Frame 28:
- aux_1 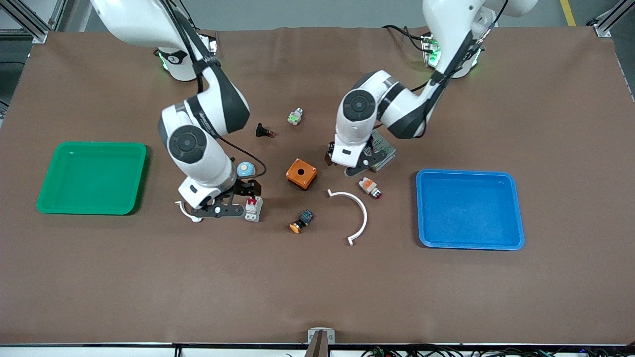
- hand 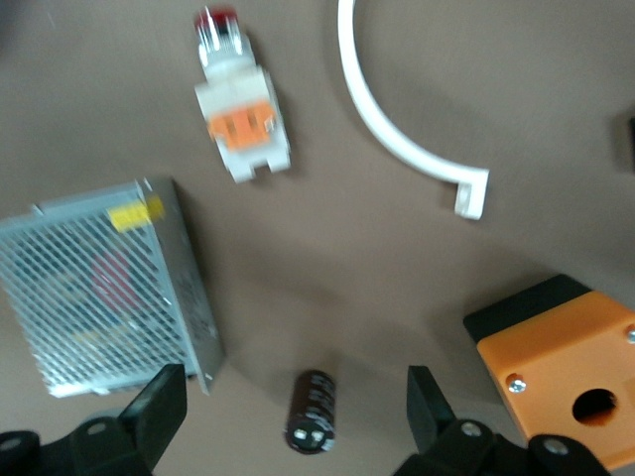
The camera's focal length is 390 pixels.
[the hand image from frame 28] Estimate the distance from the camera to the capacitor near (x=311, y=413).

Roughly 8.7in

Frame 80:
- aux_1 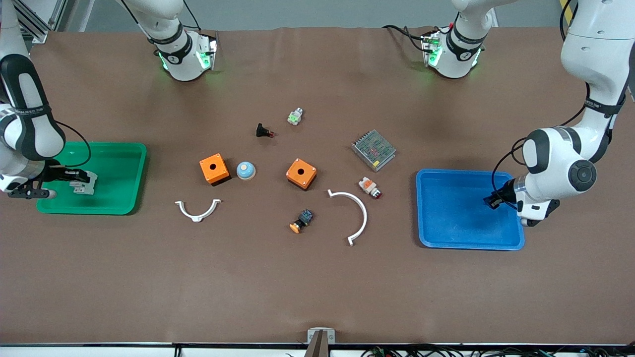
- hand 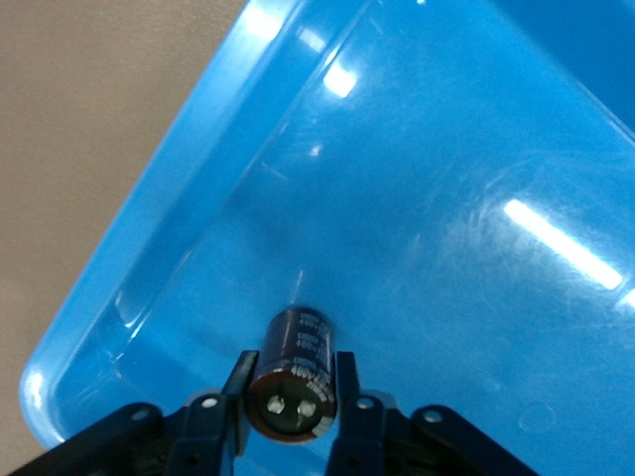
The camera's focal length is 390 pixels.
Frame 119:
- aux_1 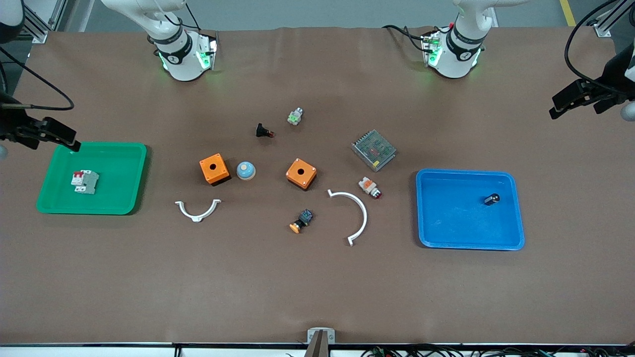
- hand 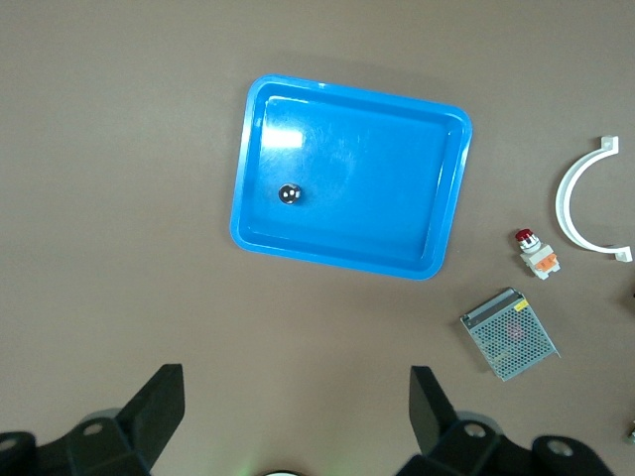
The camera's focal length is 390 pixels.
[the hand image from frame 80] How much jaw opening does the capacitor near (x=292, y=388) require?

Roughly 1.0in

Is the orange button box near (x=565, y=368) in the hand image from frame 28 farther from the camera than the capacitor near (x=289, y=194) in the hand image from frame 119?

No

